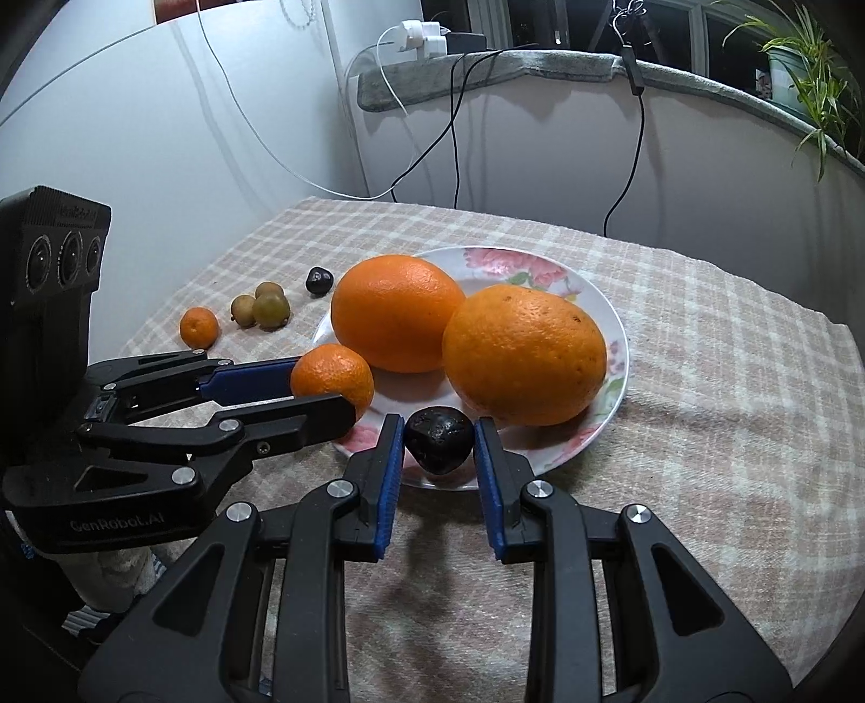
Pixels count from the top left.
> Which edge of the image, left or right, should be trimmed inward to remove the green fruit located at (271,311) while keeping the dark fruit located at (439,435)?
Left
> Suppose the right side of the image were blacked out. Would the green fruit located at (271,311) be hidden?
No
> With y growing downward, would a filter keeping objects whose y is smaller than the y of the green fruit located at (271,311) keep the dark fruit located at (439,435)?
No
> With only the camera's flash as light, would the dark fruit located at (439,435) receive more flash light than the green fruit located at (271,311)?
Yes
